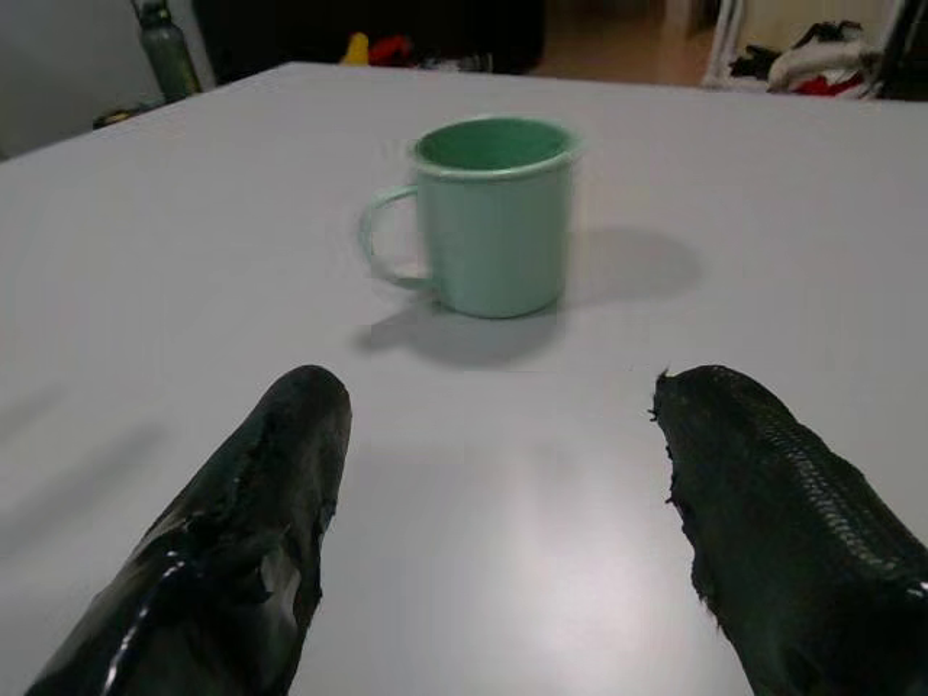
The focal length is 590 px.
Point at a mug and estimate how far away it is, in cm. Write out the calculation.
Location: (495, 213)
Edges: (370, 204), (569, 224)
Size in the image = √((569 - 370)² + (224 - 204)²) = 200 px
True size ≈ 9.8 cm
Depth = focal length × true size / size in the image = 590 × 9.8 / 200 = 28.9 cm
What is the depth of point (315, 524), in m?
0.08
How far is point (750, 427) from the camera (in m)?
0.07
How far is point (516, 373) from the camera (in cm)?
26.1
